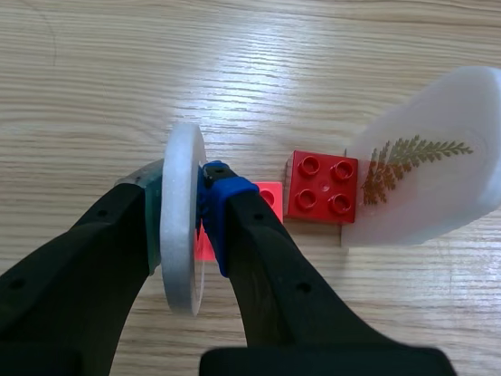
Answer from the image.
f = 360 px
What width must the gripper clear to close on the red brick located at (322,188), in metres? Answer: About 0.033 metres, judging by the image.
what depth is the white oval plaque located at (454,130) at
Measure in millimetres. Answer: 106 millimetres, roughly.
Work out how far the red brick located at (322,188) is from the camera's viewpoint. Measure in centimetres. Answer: It's about 17.3 centimetres away.
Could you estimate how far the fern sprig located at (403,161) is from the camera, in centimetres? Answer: Around 13.0 centimetres.
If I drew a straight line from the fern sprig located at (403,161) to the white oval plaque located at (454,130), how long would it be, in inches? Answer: Estimated: 1.0 inches.
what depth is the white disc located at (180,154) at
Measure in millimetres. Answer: Depth: 100 millimetres.
